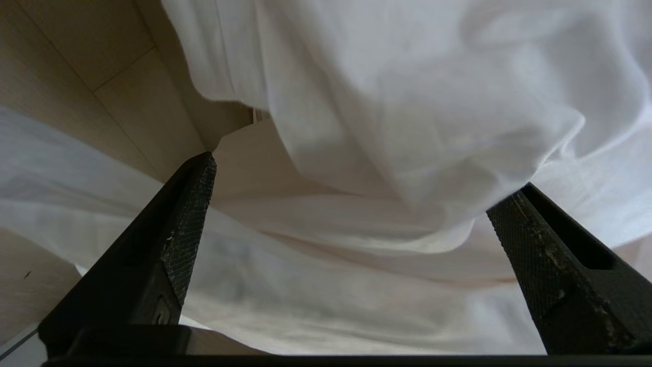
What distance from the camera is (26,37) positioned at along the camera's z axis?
1.316 feet

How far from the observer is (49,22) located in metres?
0.413

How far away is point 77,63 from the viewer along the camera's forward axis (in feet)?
1.516

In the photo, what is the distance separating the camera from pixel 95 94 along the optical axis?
50.6 centimetres

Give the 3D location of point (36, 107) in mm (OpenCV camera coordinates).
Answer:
(-391, -105, 445)

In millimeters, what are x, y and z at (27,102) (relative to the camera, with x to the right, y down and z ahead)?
(-392, -109, 432)

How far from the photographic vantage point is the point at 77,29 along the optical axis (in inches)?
17.38

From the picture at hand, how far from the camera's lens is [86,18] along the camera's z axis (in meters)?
0.444

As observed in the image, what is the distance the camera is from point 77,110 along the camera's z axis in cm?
49.3

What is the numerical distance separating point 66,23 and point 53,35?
24 mm

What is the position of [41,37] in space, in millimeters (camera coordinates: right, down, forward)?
(-357, -185, 413)

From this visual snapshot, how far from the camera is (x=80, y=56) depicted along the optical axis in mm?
462

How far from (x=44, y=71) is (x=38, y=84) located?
1.9 centimetres

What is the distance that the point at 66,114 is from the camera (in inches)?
18.96
